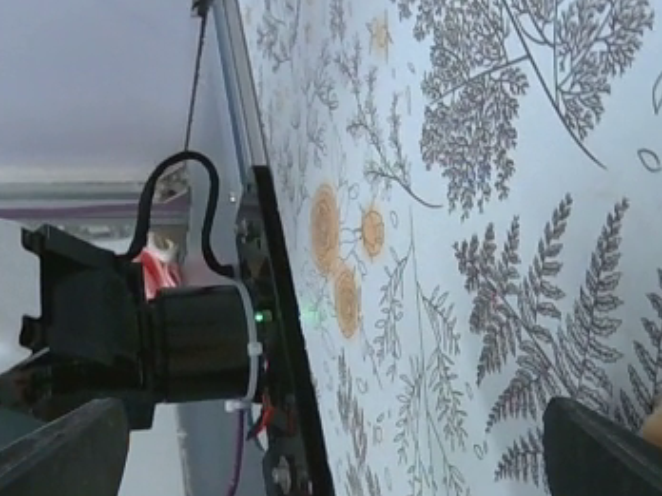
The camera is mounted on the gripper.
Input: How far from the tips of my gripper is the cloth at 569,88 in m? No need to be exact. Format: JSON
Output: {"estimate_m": 0.09}
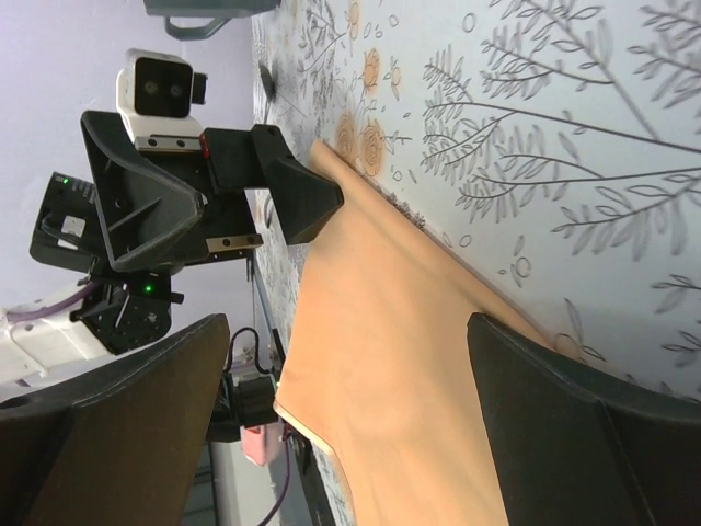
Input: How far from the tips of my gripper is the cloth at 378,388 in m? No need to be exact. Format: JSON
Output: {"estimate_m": 0.12}
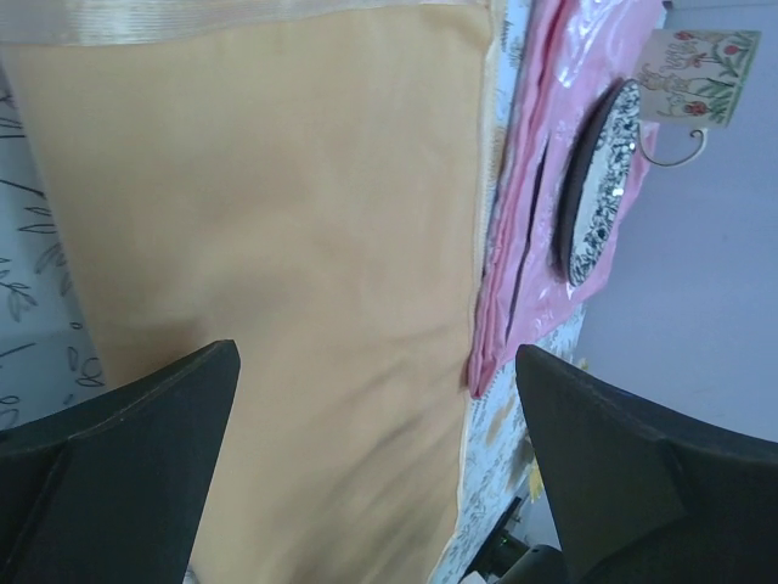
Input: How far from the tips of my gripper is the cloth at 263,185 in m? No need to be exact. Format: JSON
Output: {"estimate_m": 0.07}
